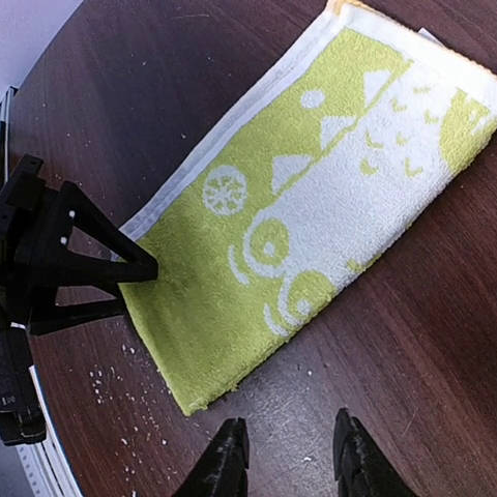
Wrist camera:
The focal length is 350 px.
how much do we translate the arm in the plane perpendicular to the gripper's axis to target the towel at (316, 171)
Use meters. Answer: 0.014 m to the right, then 0.051 m up.
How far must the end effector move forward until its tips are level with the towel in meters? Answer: About 0.115 m.
